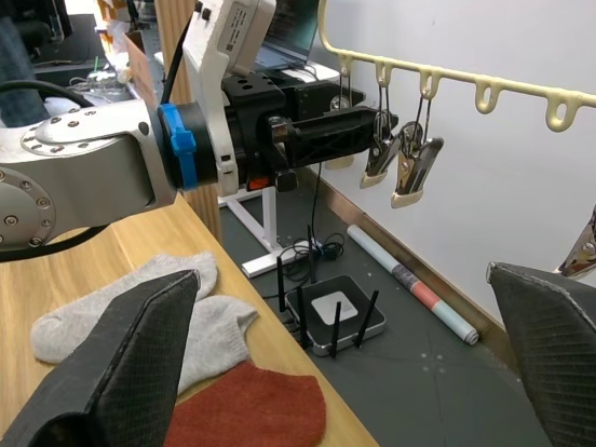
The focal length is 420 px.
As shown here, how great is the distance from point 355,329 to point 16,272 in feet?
2.698

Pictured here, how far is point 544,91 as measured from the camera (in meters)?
0.168

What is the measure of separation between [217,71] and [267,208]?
116.4 centimetres

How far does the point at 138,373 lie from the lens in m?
0.070

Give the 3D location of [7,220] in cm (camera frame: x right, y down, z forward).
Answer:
(-14.5, -0.1, 21.1)

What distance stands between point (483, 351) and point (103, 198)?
1115 millimetres

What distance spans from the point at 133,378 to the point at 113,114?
19.9 cm

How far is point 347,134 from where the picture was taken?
0.254 m

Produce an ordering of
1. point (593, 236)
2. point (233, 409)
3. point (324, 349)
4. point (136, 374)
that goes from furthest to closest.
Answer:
point (324, 349) > point (233, 409) > point (593, 236) > point (136, 374)

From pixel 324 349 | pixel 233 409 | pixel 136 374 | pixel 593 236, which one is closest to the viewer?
pixel 136 374

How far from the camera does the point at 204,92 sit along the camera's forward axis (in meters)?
0.224

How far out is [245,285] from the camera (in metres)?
0.457

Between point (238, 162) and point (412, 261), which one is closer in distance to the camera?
point (238, 162)

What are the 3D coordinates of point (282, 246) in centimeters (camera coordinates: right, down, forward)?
(-5.3, 7.9, 144.2)

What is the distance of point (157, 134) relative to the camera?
0.772 ft

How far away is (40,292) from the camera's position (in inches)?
17.74

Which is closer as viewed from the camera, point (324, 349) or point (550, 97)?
point (550, 97)

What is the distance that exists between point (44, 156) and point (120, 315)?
0.170m

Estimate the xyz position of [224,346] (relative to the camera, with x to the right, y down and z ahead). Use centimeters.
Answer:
(-6.7, 11.1, 38.1)

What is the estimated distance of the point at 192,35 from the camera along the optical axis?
23.4 centimetres

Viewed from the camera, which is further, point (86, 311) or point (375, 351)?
point (375, 351)

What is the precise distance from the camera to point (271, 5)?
0.716ft

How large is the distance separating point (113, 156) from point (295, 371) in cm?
24.1
